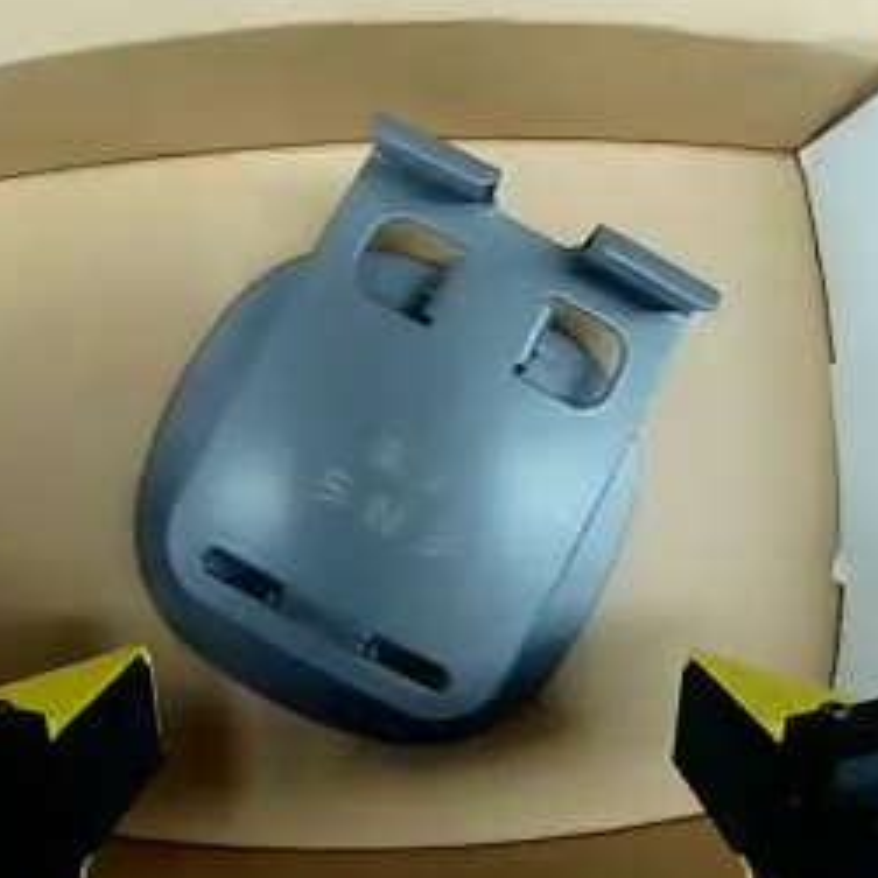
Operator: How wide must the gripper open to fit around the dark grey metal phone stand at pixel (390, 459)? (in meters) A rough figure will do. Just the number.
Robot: 0.08
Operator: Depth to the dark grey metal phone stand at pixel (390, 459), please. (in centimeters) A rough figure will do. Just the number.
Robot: 11
